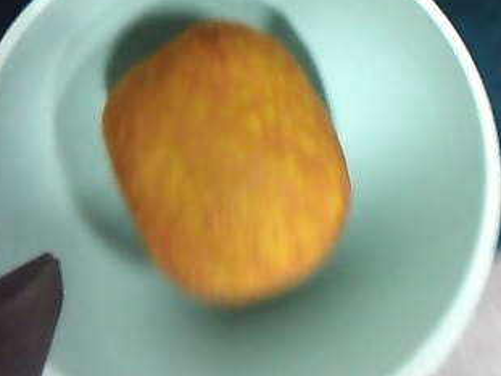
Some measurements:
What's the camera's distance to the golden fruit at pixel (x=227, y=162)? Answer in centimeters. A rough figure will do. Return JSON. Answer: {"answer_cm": 18}
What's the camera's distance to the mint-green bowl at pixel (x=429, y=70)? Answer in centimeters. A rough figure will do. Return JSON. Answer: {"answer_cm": 19}
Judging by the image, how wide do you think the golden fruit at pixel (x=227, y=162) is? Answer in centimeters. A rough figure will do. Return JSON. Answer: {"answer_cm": 6}
